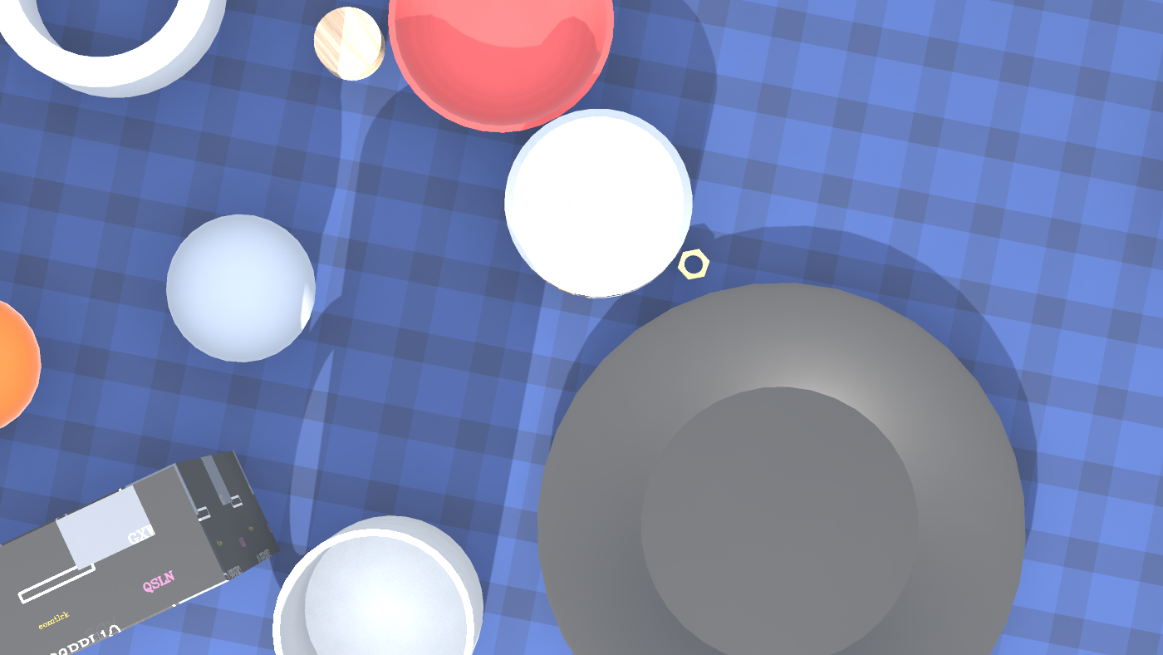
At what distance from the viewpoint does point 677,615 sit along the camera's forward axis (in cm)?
128.3

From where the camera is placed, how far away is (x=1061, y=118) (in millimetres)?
1290

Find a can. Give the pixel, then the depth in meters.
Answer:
[598,203], 1.255 meters

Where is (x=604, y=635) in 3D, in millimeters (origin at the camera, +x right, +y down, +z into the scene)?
(10, 141, 1274)

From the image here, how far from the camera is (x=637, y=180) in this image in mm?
1255

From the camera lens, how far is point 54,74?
1.243 m

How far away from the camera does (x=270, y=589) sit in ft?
4.222

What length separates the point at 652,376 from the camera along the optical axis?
1.277 metres

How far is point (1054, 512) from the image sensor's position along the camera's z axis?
128.7 cm

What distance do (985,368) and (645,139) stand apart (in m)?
0.192

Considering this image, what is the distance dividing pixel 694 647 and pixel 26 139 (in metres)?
0.388

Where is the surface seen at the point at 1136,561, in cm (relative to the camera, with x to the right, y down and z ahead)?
(25.7, 10.8, 128.7)

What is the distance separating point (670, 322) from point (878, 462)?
116 mm

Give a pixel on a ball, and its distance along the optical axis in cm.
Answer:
(240,288), 122.3 cm

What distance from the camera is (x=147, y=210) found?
1.290 m

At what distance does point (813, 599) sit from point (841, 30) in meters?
0.263
